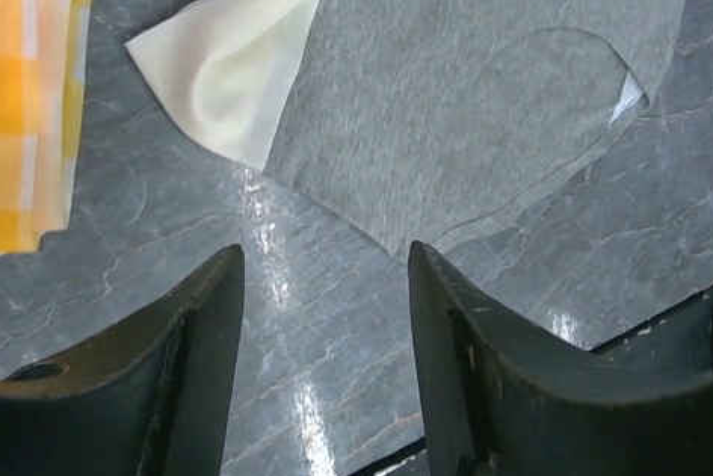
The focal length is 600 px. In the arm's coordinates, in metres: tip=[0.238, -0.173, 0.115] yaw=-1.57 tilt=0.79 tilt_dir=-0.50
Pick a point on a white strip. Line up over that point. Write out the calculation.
White strip: at (221, 64)
Where the gripper would land: (215, 184)
Offset right in the image ≈ 0.002 m
Offset up in the image ≈ 0.048 m
Image right, in the arm's axes = (cos(yaw), sin(yaw)) = (cos(-1.57), sin(-1.57)) = (0.001, -1.000)
Image up, in the arm's axes = (-sin(yaw), cos(yaw)) = (1.000, 0.001)
Move = offset right * image right + offset up * image up = 0.002 * (0.001, -1.000) + 0.048 * (1.000, 0.001) = (0.048, -0.002) m
New position = tip + move = (0.238, -0.173) + (0.048, -0.002) = (0.286, -0.175) m
Distance to move = sqrt(0.048^2 + (-0.002)^2) = 0.048 m
Lined up already (within 0.02 m)? 0.048 >= 0.02, so no
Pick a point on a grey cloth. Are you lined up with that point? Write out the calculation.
Grey cloth: at (472, 49)
Where the gripper would land: (215, 184)
Offset right in the image ≈ 0.126 m
Offset up in the image ≈ 0.054 m
Image right, in the arm's axes = (cos(yaw), sin(yaw)) = (cos(-1.57), sin(-1.57)) = (0.001, -1.000)
Image up, in the arm's axes = (-sin(yaw), cos(yaw)) = (1.000, 0.001)
Move = offset right * image right + offset up * image up = 0.126 * (0.001, -1.000) + 0.054 * (1.000, 0.001) = (0.054, -0.126) m
New position = tip + move = (0.238, -0.173) + (0.054, -0.126) = (0.292, -0.299) m
Distance to move = sqrt(0.054^2 + (-0.126)^2) = 0.137 m
Lined up (within 0.02 m)? 0.137 >= 0.02, so no
